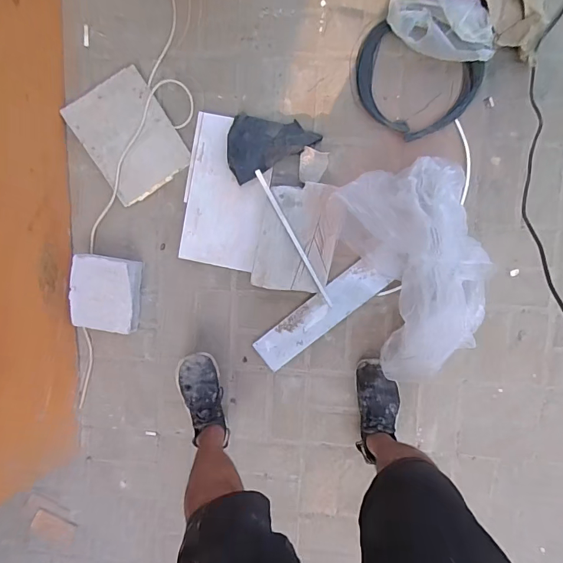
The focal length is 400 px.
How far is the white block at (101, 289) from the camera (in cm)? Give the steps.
Opposite edges: (105, 256), (105, 332)
True size ~ 21.1 cm
Size in pixels = 332 - 256 = 76 px
Distance from the camera = focal length * true size / size in pixels = 400 * 21.1 / 76 = 111.1 cm
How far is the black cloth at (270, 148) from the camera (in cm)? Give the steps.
Opposite edges: (237, 182), (321, 135)
True size ~ 25.2 cm
Size in pixels = sqrt((321 - 237)**2 + (182 - 135)**2) = 96 px
Distance from the camera = focal length * true size / size in pixels = 400 * 25.2 / 96 = 105.0 cm
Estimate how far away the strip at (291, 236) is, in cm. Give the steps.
Opposite edges: (256, 170), (330, 306)
True size ~ 40.2 cm
Size in pixels = sqrt((330 - 256)**2 + (306 - 170)**2) = 155 px
Distance from the camera = focal length * true size / size in pixels = 400 * 40.2 / 155 = 103.7 cm
